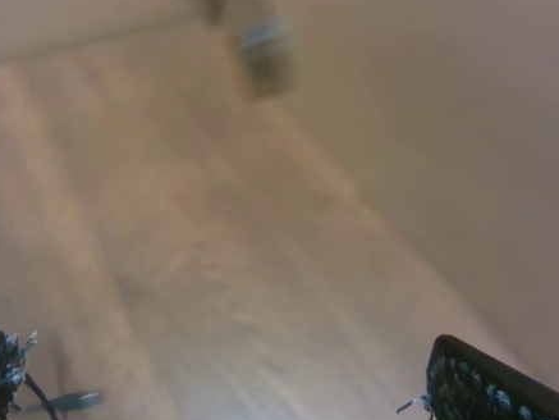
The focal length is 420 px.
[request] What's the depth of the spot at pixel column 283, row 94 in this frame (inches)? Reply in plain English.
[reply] The camera is separated from the spot at pixel column 283, row 94 by 28.2 in.
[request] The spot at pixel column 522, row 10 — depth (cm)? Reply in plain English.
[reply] The spot at pixel column 522, row 10 has a depth from the camera of 38.5 cm.
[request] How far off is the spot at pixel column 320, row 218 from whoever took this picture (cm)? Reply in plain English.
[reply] Looking through the camera, the spot at pixel column 320, row 218 is about 58.7 cm away.
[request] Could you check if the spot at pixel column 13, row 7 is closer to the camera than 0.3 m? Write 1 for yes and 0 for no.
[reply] 0
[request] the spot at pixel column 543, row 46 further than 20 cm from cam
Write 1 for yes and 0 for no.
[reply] 1
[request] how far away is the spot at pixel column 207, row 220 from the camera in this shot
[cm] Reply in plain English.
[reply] Looking through the camera, the spot at pixel column 207, row 220 is about 54.8 cm away.
